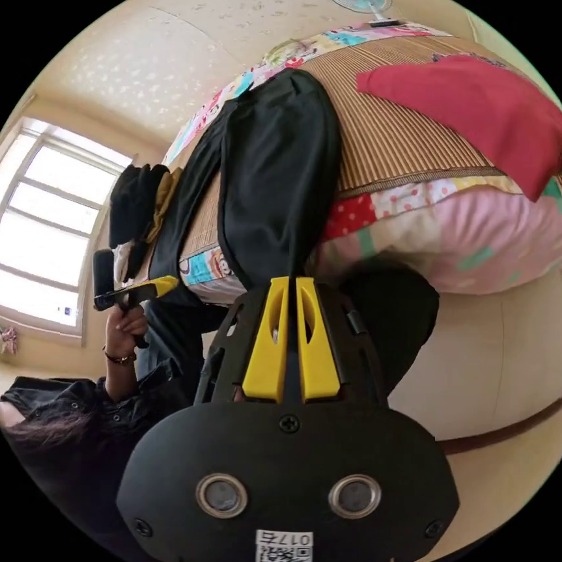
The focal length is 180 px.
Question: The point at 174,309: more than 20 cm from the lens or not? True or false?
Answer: True.

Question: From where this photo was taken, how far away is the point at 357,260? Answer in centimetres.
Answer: 22.3 cm from the camera.

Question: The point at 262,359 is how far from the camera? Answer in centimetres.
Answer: The depth is 6.8 cm.

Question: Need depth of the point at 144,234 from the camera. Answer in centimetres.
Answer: About 64.4 cm.

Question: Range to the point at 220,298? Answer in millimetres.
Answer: Roughly 466 mm from the viewpoint.

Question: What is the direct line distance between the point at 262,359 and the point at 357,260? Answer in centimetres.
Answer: I get 19.7 cm.

